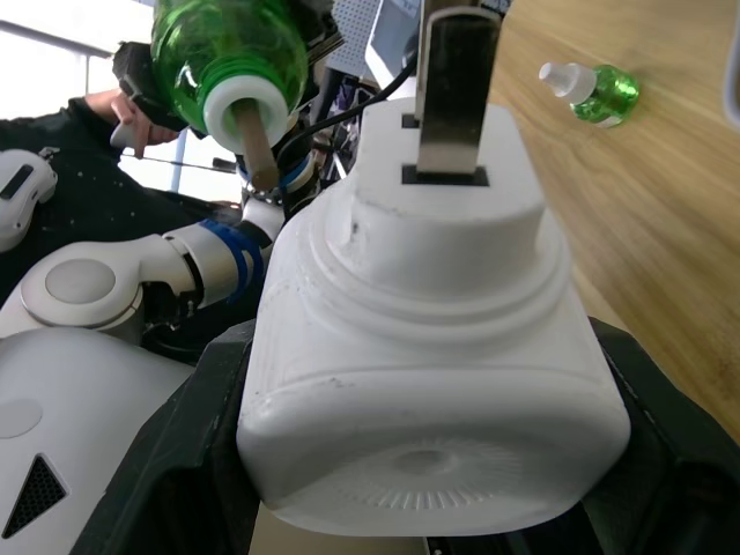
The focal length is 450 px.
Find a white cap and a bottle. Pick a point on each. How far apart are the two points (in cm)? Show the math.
White cap: pixel (571, 81), depth: about 36.4 cm
Bottle: pixel (602, 93), depth: about 36.6 cm
Difference across the image: about 2.8 cm
Depth difference = 36.6 - 36.4 = 0.2 cm
Straight-line distance = sqrt(difference across the image^2 + depth difference^2) = sqrt(2.8^2 + 0.2^2) = 2.8 cm
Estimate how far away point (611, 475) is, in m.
0.07
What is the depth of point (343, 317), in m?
0.06
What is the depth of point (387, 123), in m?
0.07
